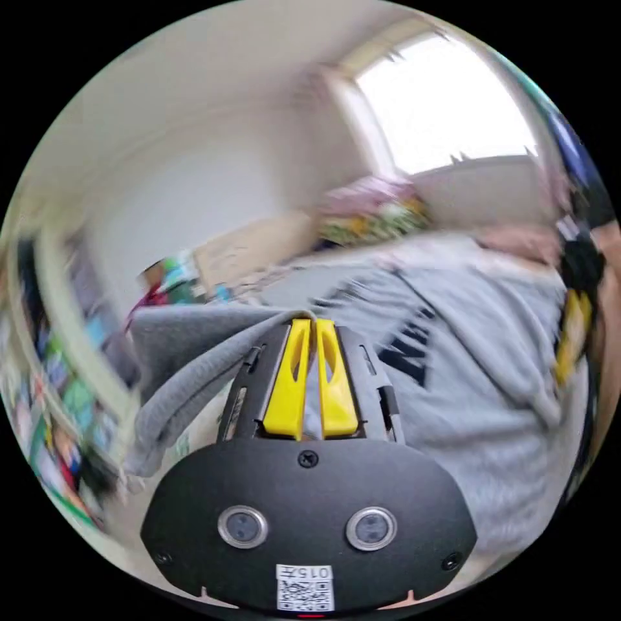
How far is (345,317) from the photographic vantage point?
0.468 m
